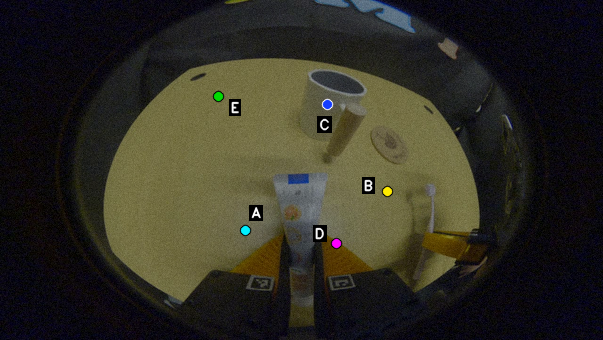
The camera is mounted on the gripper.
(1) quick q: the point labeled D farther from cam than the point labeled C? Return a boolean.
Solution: false
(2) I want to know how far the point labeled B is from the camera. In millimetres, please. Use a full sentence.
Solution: In camera coordinates, the point labeled B has a depth of 182 millimeters.
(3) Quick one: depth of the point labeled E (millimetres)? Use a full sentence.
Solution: The z-distance from the camera to the point labeled E is 217 millimeters.
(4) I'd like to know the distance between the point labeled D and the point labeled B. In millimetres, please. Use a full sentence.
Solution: The distance separating the point labeled D and the point labeled B is roughly 122 millimeters.
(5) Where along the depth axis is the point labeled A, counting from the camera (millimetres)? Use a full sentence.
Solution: The estimated depth of the point labeled A from the camera is 141 millimeters.
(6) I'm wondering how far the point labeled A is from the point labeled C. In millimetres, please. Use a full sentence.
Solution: The real-world distance between the point labeled C and the point labeled A is approximately 171 millimeters.
